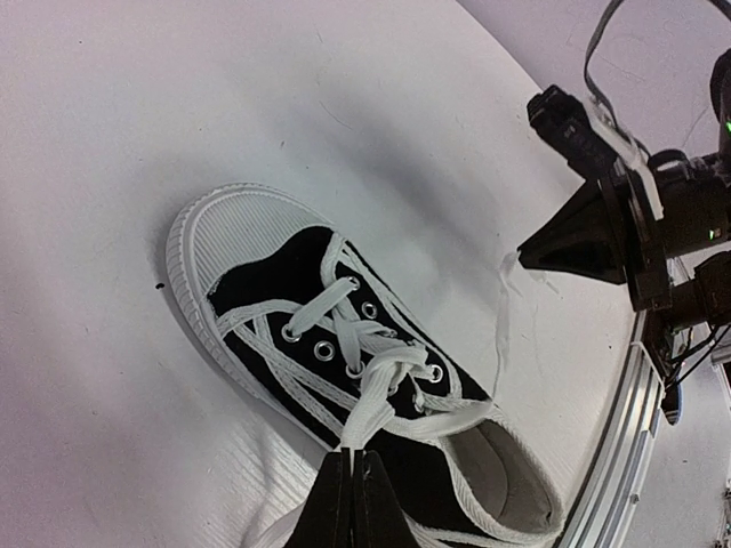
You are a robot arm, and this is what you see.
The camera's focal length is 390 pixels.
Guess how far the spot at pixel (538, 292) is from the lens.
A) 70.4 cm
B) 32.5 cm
B) 32.5 cm
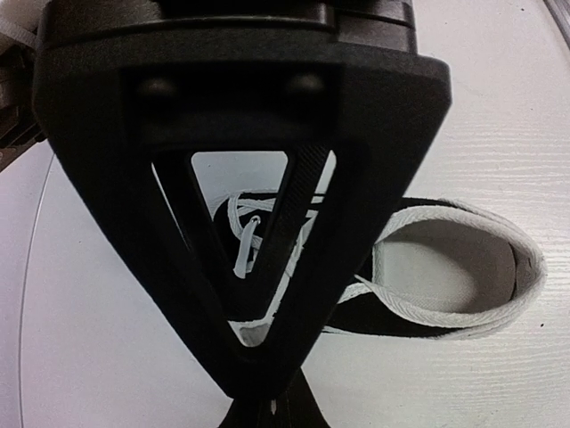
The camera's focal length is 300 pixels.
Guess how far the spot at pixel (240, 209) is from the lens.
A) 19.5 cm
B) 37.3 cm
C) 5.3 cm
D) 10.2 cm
A) 19.5 cm
